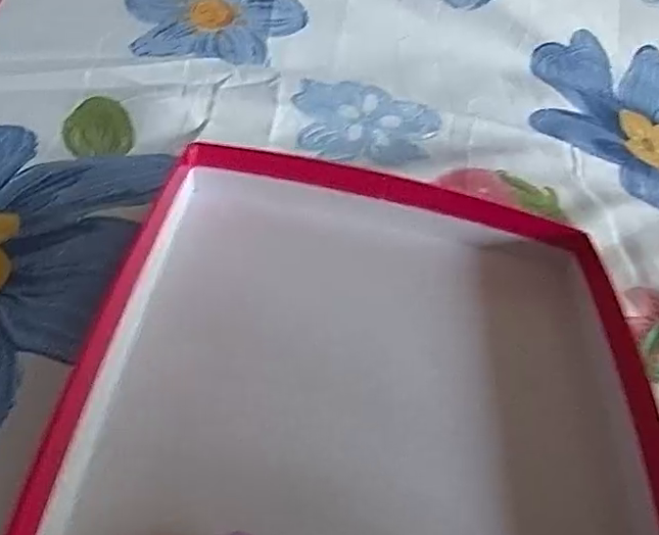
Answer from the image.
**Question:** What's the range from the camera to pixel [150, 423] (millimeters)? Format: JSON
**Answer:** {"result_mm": 203}

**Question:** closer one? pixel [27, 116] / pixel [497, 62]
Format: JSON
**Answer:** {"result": "pixel [27, 116]"}

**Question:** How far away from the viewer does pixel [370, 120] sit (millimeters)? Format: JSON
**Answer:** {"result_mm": 470}

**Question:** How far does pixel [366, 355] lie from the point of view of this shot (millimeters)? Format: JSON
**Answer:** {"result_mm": 250}

